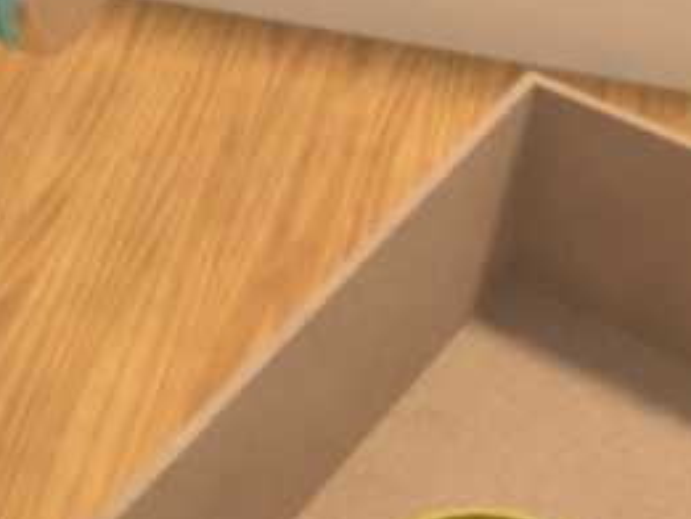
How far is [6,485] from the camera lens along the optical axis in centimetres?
91.9

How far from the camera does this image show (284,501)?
2.925 feet

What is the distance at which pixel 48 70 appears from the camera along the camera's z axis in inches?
44.37

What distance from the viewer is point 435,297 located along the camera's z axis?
951 mm

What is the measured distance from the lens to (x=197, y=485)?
80.4 cm

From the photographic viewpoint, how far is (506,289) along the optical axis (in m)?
1.02
